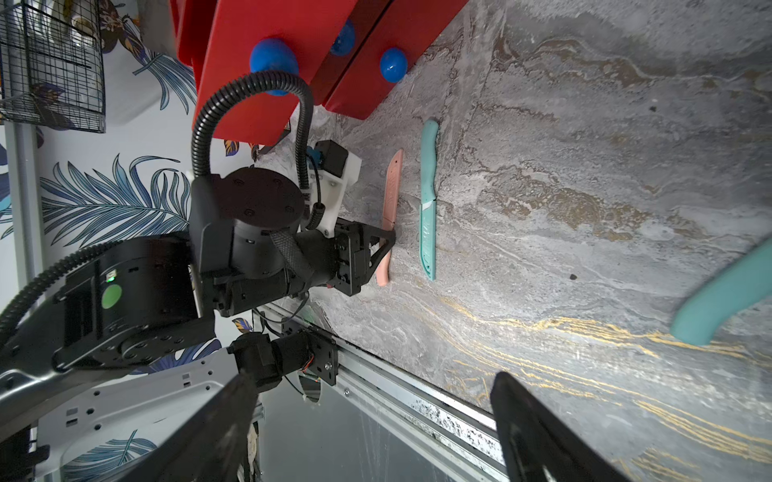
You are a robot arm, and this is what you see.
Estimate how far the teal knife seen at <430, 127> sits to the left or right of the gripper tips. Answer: Right by 6.1 centimetres.
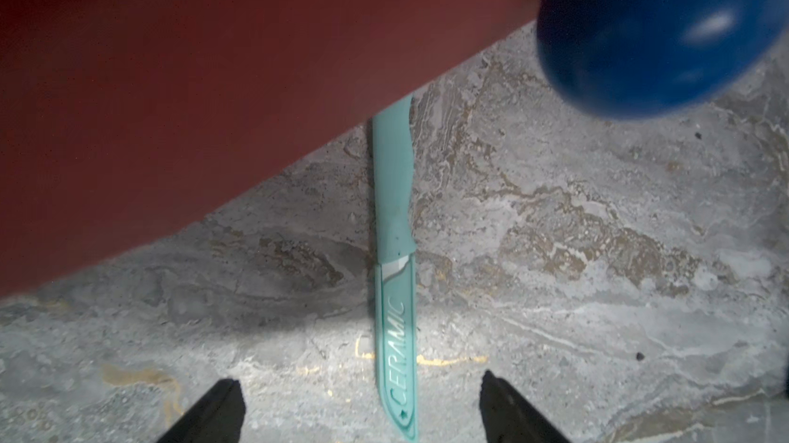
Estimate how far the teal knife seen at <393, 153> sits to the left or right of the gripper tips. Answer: Right by 1.4 centimetres.
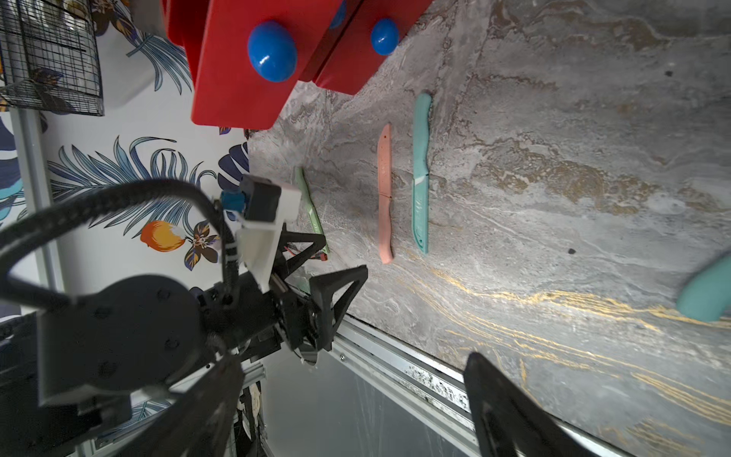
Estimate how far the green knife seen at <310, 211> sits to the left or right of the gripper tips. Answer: Left by 8.5 centimetres.
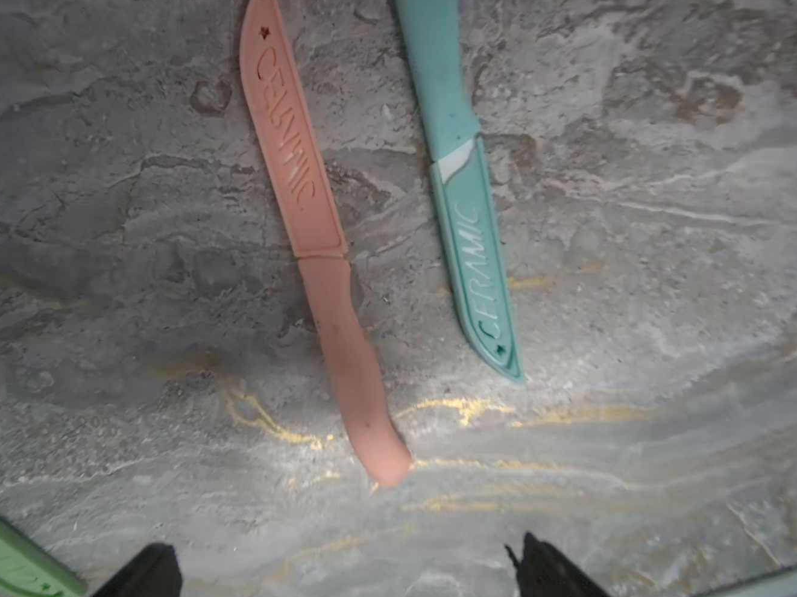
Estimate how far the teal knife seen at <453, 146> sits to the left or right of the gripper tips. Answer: Right by 3.6 centimetres.
